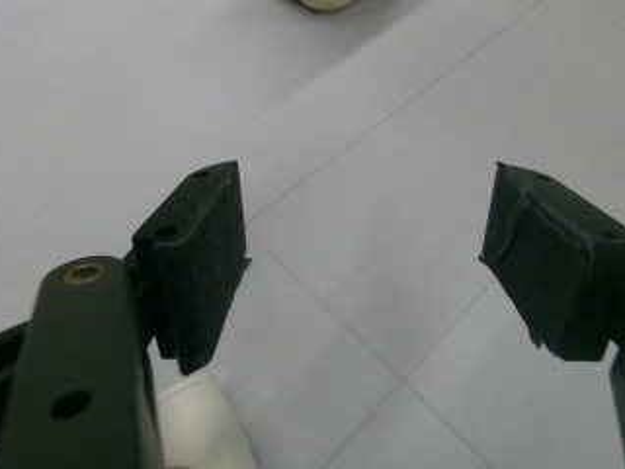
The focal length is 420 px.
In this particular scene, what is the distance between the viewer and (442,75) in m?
0.231

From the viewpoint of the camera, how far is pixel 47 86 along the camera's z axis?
0.243 metres

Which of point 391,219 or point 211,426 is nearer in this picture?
point 211,426

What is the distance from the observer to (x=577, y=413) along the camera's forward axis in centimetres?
14.0

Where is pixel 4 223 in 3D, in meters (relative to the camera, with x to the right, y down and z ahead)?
(-0.136, -0.005, 0.194)

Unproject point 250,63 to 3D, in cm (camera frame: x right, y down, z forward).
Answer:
(-3.5, -9.8, 24.5)

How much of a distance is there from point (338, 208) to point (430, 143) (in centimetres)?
6.0

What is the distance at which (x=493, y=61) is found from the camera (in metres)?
0.235

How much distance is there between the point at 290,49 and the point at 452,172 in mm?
124

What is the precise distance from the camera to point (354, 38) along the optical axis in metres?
0.252

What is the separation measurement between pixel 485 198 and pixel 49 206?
198 millimetres

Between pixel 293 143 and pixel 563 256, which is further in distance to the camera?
pixel 293 143

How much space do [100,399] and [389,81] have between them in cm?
21.6

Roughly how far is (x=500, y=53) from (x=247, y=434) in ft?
0.777

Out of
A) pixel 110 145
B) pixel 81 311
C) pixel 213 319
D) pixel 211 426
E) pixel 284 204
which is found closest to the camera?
pixel 81 311

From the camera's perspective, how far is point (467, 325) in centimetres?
15.8

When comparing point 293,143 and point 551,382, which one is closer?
point 551,382

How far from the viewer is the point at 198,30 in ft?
0.864

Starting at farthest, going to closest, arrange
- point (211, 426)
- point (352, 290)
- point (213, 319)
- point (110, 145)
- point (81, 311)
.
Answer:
point (110, 145) > point (352, 290) > point (211, 426) > point (213, 319) > point (81, 311)

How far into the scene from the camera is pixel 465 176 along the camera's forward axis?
19.4 centimetres

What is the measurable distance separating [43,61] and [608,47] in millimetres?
332

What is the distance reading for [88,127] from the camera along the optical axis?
0.224m

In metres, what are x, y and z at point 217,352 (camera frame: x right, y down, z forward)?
(-0.035, 0.044, 0.158)
